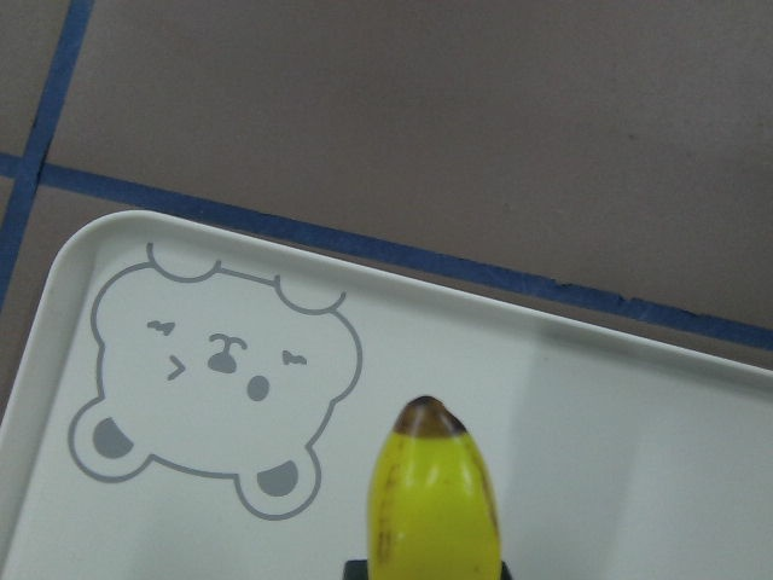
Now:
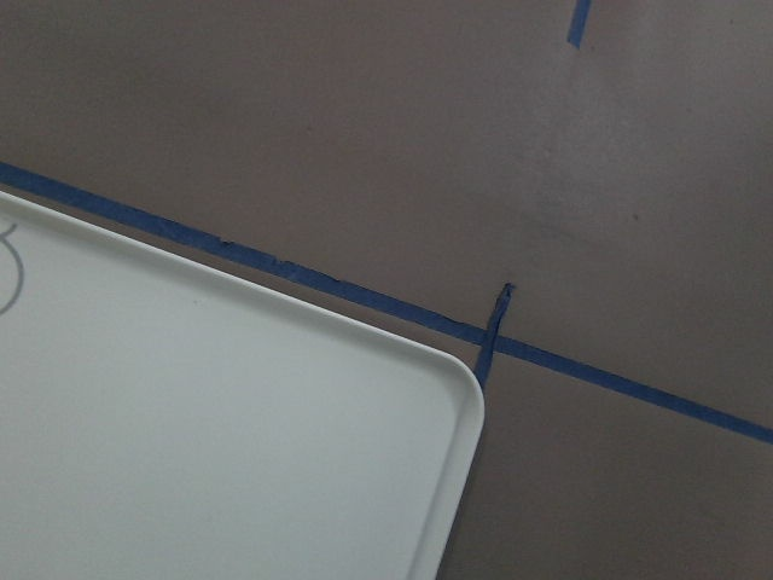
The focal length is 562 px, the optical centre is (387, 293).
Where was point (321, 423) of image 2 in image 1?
[706, 494]
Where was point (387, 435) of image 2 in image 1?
out of view
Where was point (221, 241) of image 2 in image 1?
[557, 283]
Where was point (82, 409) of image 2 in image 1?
hidden
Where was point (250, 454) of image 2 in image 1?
[630, 539]
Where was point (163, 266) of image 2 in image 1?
[502, 321]
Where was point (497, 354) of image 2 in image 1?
out of view
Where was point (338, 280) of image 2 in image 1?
[696, 315]
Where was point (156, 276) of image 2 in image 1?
[495, 333]
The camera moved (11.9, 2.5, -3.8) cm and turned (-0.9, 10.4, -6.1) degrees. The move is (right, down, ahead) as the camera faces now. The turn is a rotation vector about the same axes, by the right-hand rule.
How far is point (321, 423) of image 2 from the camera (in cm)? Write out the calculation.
In image 1: (706, 494)
Lens distortion: small
With the camera's turn undone = (706, 494) rotated by (0.9, -10.4, 6.1) degrees = (561, 494)
Disparity in x = 561 - 321 = 240 px
Pixels from centre = 561 - 387 = 174 px
Depth = (focal length · move right - pixels from centre · move ahead) / disparity = (562 · 11.9 - 174 · (-3.8)) / 240 = (6687.8 - (-661.2)) / 240 = 7349 / 240 = 30.6 cm
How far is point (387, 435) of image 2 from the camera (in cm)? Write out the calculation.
In image 1: out of view, so can't triangulate
Estimated depth ≈ 31.5 cm
